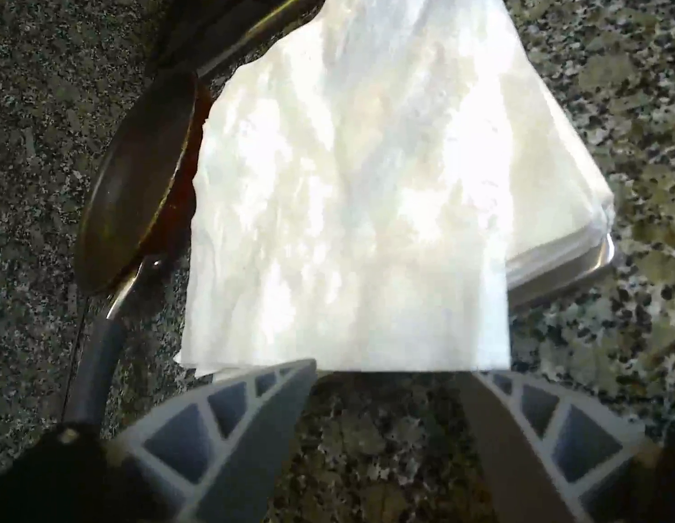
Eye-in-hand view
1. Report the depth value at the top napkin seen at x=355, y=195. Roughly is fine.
Roughly 15 centimetres.
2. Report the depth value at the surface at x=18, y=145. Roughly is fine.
Roughly 44 centimetres.
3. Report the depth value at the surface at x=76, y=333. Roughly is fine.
Roughly 45 centimetres.
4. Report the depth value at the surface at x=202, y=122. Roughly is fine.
Roughly 32 centimetres.
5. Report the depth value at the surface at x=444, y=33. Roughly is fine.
Roughly 14 centimetres.
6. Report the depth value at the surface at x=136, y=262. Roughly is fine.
Roughly 31 centimetres.
